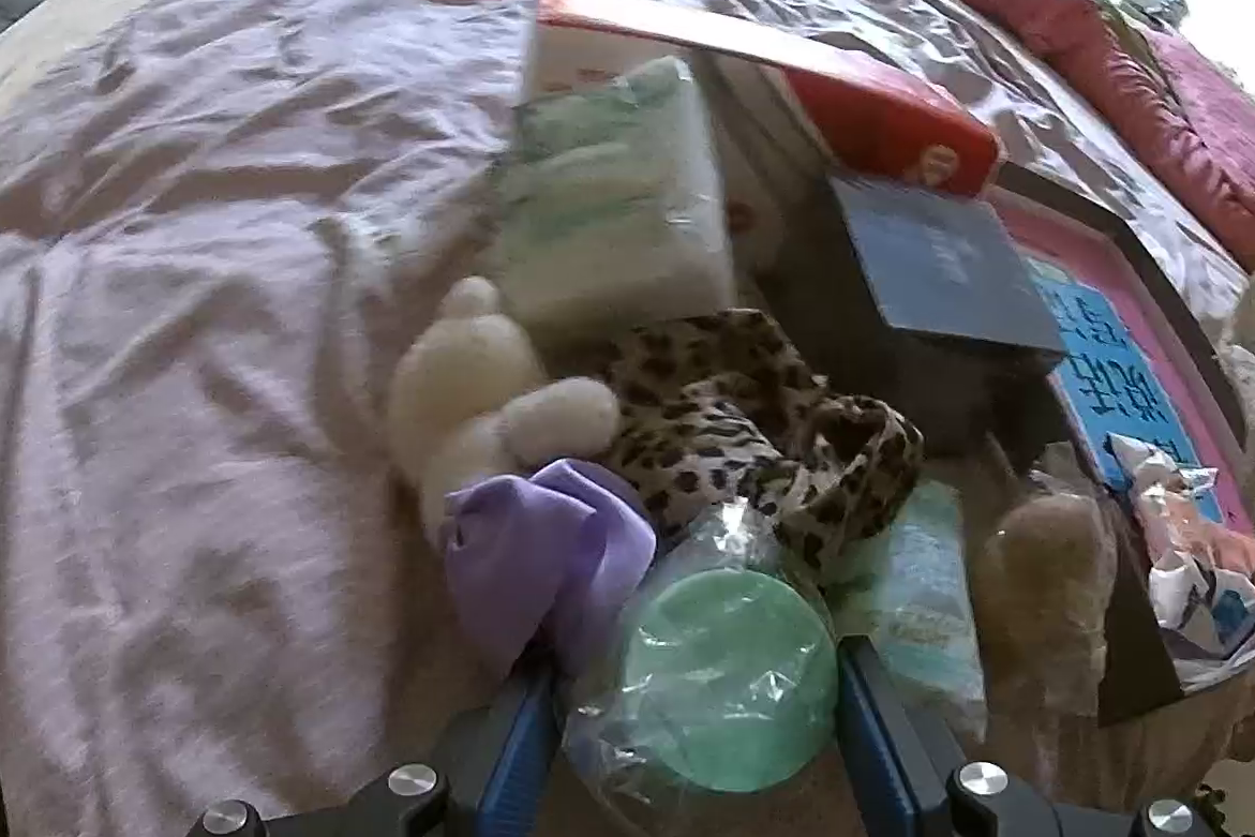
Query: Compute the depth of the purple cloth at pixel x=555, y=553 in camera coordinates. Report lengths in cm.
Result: 10.1 cm.
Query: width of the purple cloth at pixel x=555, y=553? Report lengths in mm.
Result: 36 mm.
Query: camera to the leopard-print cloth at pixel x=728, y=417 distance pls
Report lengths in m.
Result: 0.134 m.
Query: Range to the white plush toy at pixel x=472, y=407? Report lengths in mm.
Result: 121 mm.
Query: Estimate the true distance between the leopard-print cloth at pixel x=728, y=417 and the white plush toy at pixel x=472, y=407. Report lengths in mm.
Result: 51 mm.
